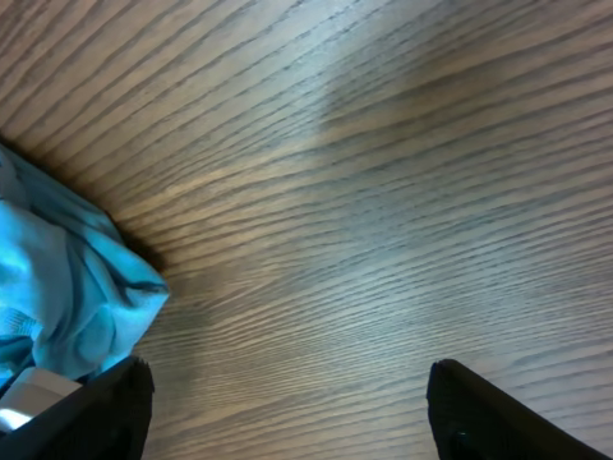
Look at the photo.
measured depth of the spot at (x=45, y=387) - 6.3 inches
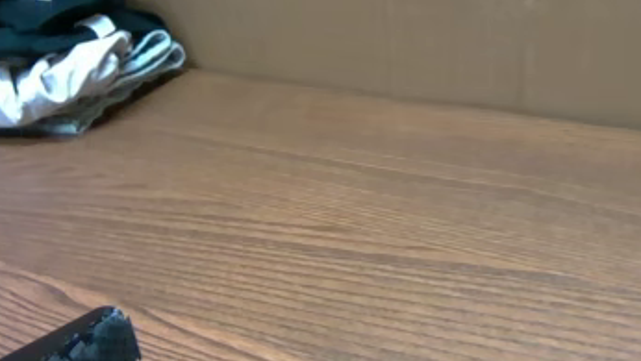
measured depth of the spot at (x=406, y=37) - 24.8 inches
